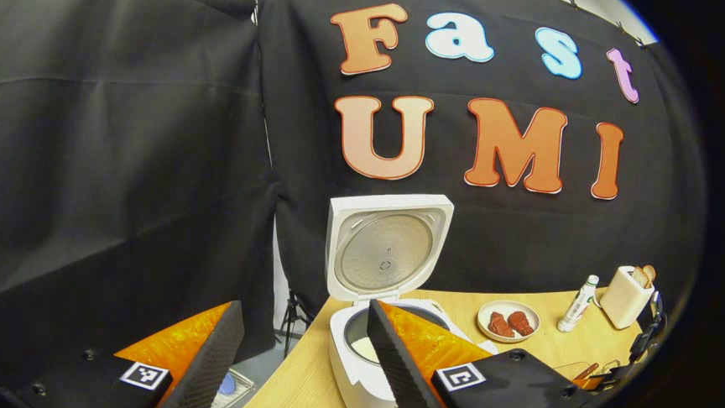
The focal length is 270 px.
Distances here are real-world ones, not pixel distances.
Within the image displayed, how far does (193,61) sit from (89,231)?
1.997 feet

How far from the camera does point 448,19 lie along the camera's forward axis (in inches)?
26.56

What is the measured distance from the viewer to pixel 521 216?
30.77 inches

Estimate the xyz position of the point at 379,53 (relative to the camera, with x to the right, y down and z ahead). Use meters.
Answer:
(0.084, -0.568, 0.773)

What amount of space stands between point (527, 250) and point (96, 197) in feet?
3.998

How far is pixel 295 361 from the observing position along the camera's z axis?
49.3 centimetres

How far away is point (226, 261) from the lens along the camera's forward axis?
2.496ft

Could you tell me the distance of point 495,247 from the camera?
2.718 ft

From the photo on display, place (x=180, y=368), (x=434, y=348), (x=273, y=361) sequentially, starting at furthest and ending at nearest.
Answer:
(x=273, y=361)
(x=434, y=348)
(x=180, y=368)

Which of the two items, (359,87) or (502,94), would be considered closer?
(502,94)

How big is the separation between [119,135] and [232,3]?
2.577 ft

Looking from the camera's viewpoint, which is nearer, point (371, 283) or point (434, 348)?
point (434, 348)

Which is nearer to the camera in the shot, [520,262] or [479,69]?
[479,69]

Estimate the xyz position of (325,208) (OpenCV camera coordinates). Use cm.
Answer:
(-14.3, 2.1, 102.3)

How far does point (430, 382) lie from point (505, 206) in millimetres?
846

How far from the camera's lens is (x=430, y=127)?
79.9cm

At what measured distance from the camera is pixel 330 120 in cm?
90.8

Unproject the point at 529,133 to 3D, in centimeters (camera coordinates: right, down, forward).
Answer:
(55.1, -24.2, 71.2)

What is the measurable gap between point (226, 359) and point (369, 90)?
0.889 meters

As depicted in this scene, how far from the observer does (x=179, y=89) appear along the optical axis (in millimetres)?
535

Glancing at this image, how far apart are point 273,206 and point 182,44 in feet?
2.491

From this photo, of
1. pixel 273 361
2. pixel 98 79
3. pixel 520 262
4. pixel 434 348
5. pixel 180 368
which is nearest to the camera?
pixel 180 368

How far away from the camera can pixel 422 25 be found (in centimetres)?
70.5
